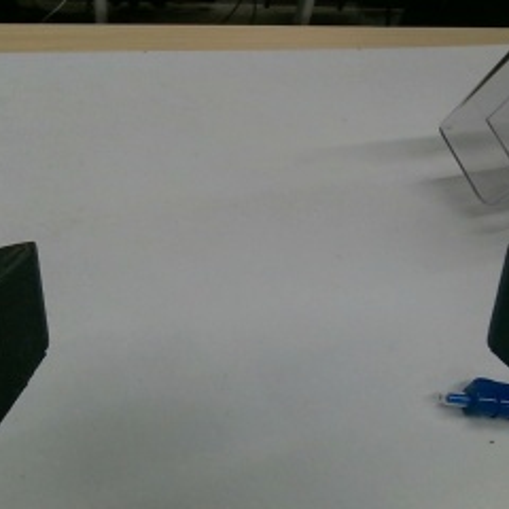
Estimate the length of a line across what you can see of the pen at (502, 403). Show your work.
True span ≈ 1.4 cm
Edges: (501, 416), (505, 382)
Span in pixels = √((505 - 501)² + (416 - 382)²) = 34 px
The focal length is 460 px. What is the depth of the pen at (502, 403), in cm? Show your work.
Depth = focal length × true span / span in pixels = 460 × 1.4 / 34 = 18.9 cm
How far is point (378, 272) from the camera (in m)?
0.24
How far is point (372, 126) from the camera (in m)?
0.34
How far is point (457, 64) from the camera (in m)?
0.44
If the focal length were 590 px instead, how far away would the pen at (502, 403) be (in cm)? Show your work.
Depth = focal length × true span / span in pixels = 590 × 1.4 / 34 = 24.3 cm
